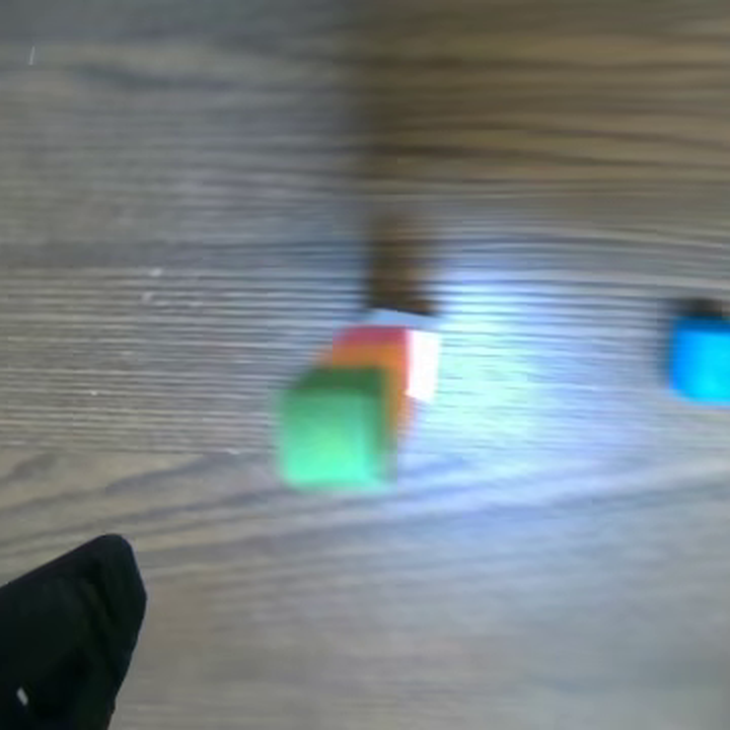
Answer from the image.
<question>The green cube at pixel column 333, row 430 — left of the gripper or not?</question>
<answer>Yes</answer>
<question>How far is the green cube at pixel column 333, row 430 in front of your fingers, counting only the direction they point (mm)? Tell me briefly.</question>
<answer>About 71 mm, forward only.</answer>
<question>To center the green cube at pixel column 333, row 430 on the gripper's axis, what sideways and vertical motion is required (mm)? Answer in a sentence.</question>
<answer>Move the gripper 34 mm left and 21 mm down.</answer>
